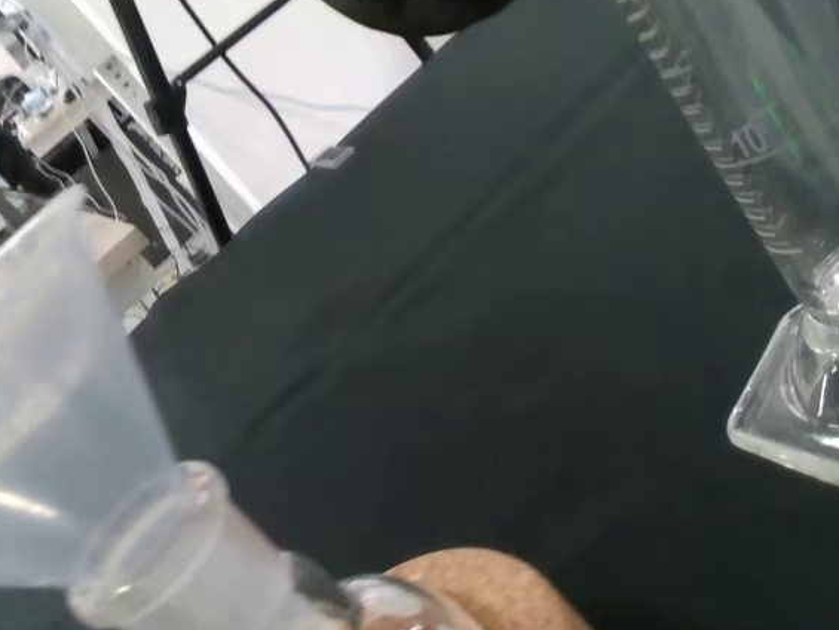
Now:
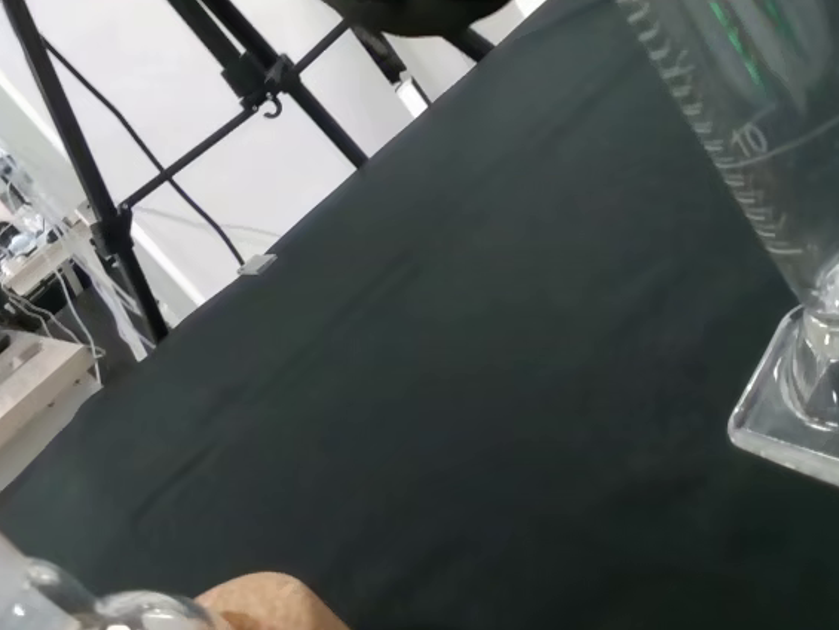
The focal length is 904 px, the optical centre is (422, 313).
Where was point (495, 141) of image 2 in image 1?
[608, 37]
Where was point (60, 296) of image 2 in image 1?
[78, 158]
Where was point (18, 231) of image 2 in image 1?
[29, 87]
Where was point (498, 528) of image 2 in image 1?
[712, 505]
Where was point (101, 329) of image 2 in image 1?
[121, 193]
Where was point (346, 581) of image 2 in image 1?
[528, 541]
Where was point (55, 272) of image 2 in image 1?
[74, 133]
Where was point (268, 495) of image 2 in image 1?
[405, 428]
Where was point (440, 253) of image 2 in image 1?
[564, 167]
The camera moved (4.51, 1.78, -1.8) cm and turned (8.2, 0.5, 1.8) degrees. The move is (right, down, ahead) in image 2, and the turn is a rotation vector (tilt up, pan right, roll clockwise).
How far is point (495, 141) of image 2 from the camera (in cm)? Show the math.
Match in image 1: (608, 37)
Lens distortion: small
Corrected for the turn = (608, 37) rotated by (-8.2, -0.5, -1.8) degrees = (587, 168)
Shift in x = 587 - 495 = 92 px
Pixels from centre = 587 - 422 = 165 px
Depth = (focal length × move right - pixels from centre × move ahead) / shift = (904 × 4.51 - 165 × (-1.8)) / 92 = (4077.04 - (-297)) / 92 = 4374.04 / 92 = 47.5 cm
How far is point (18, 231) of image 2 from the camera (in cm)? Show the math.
Match in image 1: (29, 87)
Lens distortion: small
Corrected for the turn = (29, 87) rotated by (-8.2, -0.5, -1.8) degrees = (24, 232)
Shift in x = 24 - 18 = 6 px, too small to triangulate
Depth by eye ≈ 431.5 cm
